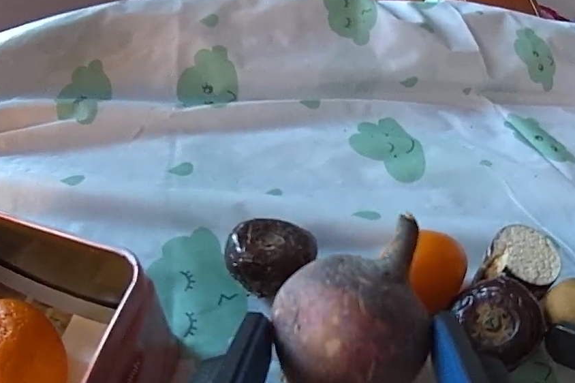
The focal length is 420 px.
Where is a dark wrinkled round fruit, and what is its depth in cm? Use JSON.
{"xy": [270, 255], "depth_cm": 15.4}
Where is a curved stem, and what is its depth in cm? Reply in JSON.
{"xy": [402, 244], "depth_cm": 12.9}
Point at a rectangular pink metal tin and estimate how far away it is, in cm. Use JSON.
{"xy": [137, 296], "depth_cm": 10.6}
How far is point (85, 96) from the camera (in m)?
0.239
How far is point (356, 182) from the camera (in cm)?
22.4
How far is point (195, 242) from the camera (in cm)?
17.7
